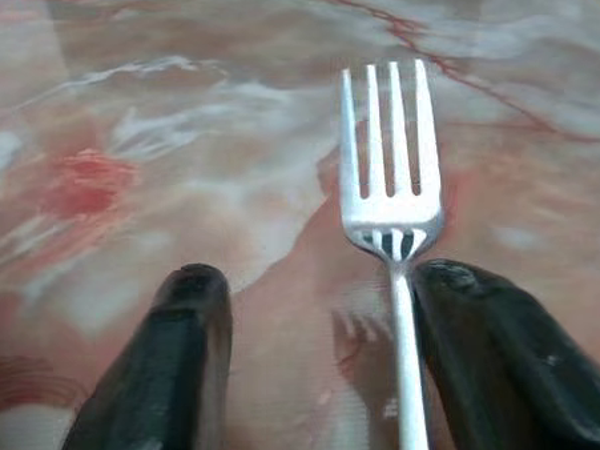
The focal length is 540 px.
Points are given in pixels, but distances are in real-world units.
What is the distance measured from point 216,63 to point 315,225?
14.5 centimetres

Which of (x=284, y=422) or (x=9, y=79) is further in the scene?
(x=9, y=79)

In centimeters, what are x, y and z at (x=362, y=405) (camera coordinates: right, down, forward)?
(1.4, 4.0, 11.8)

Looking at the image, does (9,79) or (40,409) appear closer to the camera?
(40,409)

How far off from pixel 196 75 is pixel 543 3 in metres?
0.217

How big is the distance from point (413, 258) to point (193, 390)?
10.0 centimetres

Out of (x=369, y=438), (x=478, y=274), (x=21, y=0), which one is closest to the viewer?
(x=478, y=274)

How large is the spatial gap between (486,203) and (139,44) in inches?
8.55

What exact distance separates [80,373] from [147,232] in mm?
54

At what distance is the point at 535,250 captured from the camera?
0.157 meters

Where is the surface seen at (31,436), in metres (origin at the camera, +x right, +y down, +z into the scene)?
(-0.059, 0.046, 0.112)

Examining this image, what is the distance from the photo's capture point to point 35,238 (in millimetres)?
166

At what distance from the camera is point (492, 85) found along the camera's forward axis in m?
0.245

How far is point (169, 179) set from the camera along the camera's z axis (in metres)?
0.191

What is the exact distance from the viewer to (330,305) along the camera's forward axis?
141mm

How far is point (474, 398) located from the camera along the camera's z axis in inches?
3.10

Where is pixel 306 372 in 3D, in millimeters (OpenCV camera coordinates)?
(1, 34, 125)

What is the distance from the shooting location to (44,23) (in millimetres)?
341

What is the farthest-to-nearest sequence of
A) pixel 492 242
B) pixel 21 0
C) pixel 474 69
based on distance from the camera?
pixel 21 0
pixel 474 69
pixel 492 242

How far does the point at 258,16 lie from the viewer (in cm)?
33.1

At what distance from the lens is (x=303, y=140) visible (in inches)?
8.26

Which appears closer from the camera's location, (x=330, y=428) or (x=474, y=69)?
(x=330, y=428)

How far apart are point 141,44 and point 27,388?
229 mm
